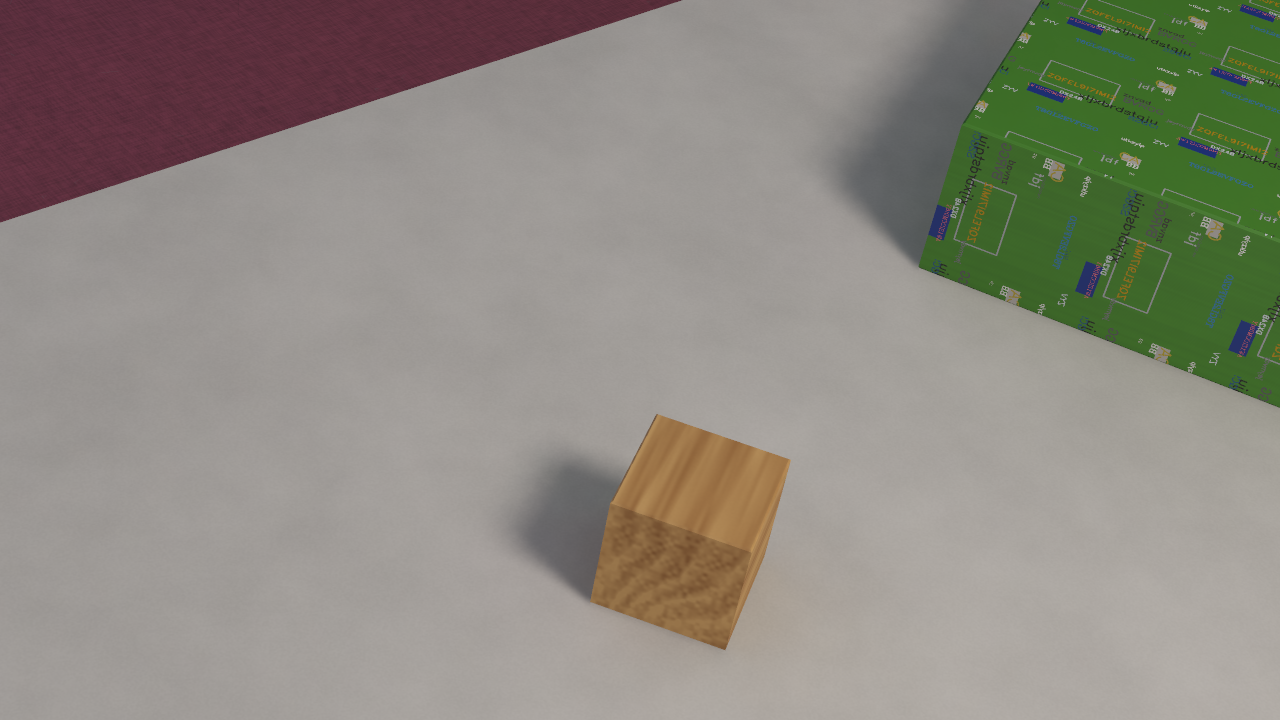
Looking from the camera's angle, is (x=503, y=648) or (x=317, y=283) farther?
(x=317, y=283)

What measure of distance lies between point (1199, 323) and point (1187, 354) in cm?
1.3

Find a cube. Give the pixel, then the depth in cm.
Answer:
(689, 530), 53.5 cm

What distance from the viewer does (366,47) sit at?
196.4cm

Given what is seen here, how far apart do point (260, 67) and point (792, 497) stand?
4.585 ft

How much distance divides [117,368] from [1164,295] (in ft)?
1.077

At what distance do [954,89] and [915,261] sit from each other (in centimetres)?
11.6

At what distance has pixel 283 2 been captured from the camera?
2.001 meters

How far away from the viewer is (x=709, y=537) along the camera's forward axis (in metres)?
0.534

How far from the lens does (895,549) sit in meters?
0.597

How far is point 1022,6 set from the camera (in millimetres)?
852

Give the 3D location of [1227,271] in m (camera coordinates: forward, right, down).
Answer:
(0.654, 0.185, -0.028)

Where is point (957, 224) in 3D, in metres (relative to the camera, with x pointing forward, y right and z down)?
(0.686, 0.105, -0.045)

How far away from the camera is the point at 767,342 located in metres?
0.660

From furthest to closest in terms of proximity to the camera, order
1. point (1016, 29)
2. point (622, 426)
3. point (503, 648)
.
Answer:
point (1016, 29), point (622, 426), point (503, 648)

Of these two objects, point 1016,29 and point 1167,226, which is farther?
point 1016,29

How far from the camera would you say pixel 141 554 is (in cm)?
55.1

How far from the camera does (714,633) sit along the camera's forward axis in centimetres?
55.4
